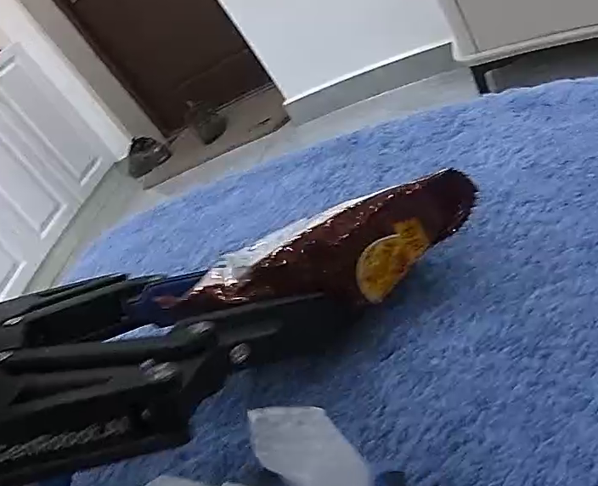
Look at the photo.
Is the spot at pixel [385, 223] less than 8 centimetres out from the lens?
No.
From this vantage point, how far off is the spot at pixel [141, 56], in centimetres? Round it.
About 229 centimetres.
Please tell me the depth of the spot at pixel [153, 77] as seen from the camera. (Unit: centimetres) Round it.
About 236 centimetres.
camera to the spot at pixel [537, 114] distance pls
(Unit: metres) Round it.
About 0.21 metres.
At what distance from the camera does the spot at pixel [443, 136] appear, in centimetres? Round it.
About 24 centimetres.
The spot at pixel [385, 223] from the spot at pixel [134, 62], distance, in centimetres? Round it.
About 247 centimetres.
